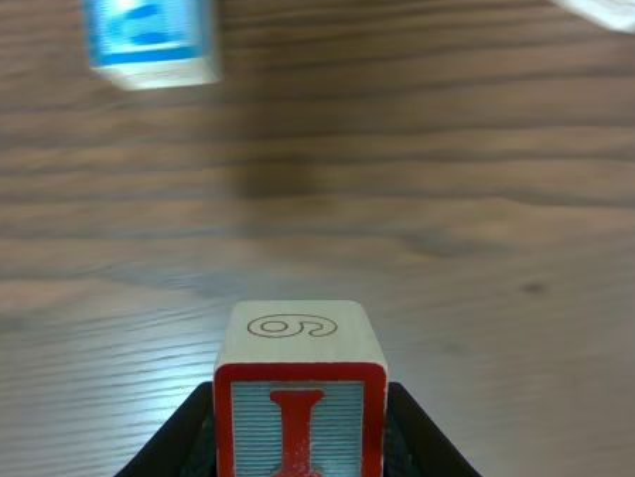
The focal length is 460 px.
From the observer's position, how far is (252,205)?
6.57 inches

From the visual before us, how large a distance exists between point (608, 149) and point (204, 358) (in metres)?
0.171

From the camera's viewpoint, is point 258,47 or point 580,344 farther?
point 580,344

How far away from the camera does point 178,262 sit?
0.166 meters

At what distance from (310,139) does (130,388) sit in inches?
4.53

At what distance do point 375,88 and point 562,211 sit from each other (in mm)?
85

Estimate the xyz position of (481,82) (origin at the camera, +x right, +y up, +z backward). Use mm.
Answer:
(59, 56, -170)

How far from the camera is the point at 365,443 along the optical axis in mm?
82

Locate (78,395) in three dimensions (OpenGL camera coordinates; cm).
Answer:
(-9.1, -6.0, -16.8)

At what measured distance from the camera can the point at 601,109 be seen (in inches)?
6.89

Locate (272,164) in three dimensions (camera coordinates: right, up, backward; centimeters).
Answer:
(-1.7, 2.7, -16.6)

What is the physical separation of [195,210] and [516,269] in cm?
12.3

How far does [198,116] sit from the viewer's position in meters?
0.162

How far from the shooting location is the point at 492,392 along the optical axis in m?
0.183

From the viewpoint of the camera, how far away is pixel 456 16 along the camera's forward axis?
16.7cm

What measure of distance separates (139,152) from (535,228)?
149 mm

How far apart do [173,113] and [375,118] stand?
2.85 inches

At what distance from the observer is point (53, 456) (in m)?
0.170

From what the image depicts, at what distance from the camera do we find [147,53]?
0.129m

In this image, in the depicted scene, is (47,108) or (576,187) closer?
(47,108)
